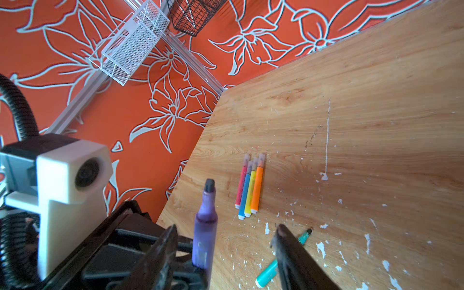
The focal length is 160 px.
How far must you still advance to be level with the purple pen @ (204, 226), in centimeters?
0.6 centimeters

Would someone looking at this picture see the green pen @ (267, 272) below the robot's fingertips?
yes

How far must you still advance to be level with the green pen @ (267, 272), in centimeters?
8.3 centimeters

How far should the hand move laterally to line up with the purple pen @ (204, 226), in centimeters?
1.2 centimeters to the left

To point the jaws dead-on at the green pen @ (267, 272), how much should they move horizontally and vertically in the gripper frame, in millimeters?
69 millimeters to the right and 211 millimeters down

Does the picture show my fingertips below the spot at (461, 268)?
no

